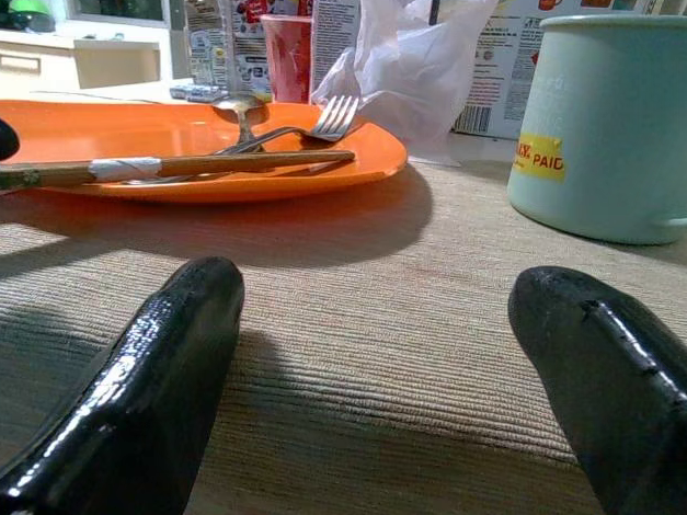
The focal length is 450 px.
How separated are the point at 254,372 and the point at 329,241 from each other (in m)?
0.073

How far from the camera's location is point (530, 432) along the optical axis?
88 mm

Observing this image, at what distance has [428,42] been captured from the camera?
0.296 m

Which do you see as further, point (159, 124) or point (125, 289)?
point (159, 124)

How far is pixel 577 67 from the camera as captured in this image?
0.172 metres

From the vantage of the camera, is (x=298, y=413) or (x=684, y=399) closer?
(x=684, y=399)

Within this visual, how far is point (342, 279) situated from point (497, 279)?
5.1 cm

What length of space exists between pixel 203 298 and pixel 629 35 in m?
0.172

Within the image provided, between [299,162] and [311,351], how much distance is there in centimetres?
13.0

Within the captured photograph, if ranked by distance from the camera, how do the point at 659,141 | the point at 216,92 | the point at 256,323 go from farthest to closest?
the point at 216,92
the point at 659,141
the point at 256,323

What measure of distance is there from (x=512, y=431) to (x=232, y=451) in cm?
5.8

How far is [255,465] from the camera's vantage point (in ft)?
0.315

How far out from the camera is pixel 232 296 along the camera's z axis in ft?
0.292

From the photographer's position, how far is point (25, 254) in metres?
0.136

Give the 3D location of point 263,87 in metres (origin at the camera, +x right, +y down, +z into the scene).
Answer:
(-0.091, -0.194, 0.497)

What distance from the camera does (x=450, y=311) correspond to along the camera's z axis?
12.5 centimetres

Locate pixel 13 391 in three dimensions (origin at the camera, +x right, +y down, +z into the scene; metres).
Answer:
(-0.078, 0.032, 0.105)

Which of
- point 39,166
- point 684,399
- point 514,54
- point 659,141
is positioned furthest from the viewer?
point 514,54

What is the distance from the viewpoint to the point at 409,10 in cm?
28.7

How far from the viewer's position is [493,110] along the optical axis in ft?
1.314

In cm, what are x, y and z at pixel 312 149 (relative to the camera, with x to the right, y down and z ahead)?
(-1.9, -6.8, 27.5)

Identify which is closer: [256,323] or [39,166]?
[256,323]

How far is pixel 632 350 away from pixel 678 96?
0.446 feet
